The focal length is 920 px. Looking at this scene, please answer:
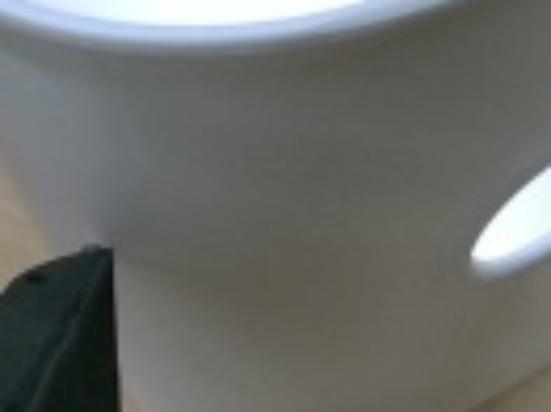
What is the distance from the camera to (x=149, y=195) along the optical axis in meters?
0.09

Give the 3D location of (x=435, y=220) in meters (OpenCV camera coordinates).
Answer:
(0.016, 0.002, 0.093)

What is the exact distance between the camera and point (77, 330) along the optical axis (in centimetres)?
8.2

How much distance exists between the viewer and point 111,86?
0.07 metres

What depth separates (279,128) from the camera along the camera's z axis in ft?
0.24

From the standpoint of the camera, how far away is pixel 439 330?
5.23 inches

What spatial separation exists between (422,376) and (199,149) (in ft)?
0.31

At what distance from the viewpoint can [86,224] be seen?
3.81 inches

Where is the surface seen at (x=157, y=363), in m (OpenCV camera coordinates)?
(-0.018, 0.024, 0.140)

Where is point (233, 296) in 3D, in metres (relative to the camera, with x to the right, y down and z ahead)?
(-0.005, 0.010, 0.101)

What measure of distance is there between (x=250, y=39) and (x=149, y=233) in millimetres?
32

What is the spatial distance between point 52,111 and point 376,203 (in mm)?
34

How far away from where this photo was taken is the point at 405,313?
0.12 meters

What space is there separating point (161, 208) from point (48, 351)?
0.056ft

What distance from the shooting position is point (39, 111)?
8.2 centimetres

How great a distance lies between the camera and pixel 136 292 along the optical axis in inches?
4.26
